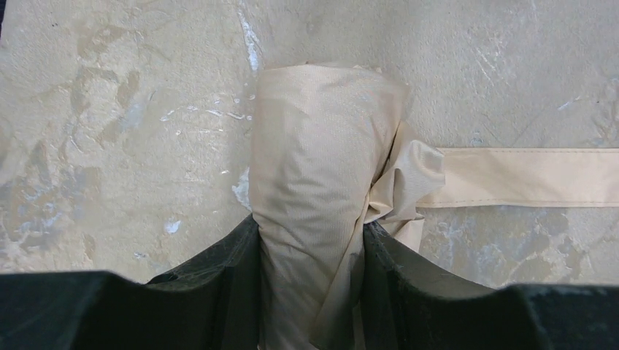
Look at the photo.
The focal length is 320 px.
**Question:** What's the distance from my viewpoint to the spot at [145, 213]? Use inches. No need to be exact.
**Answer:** 7 inches

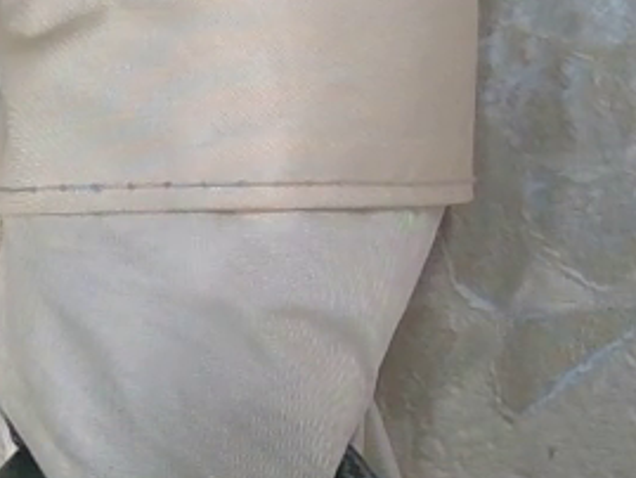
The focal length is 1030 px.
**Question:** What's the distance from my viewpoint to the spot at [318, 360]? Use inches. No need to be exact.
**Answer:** 4 inches

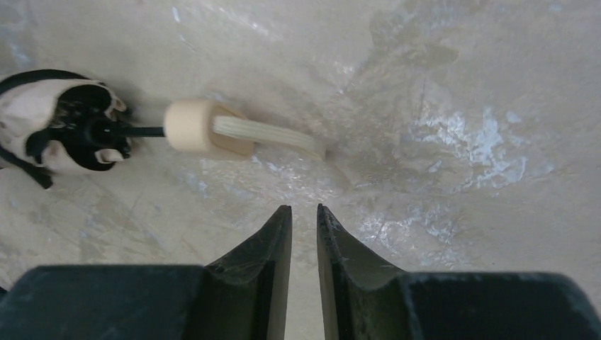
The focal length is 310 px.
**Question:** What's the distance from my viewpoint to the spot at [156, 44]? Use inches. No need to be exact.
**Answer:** 8 inches

